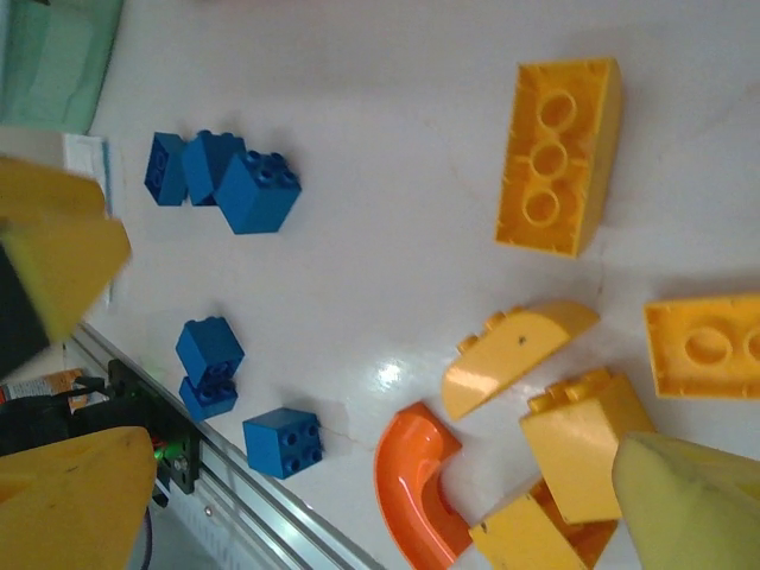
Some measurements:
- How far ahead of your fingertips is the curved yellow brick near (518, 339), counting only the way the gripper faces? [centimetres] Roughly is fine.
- Something like 7 centimetres.
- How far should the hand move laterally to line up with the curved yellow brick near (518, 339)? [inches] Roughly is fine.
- From here, 2 inches to the right.
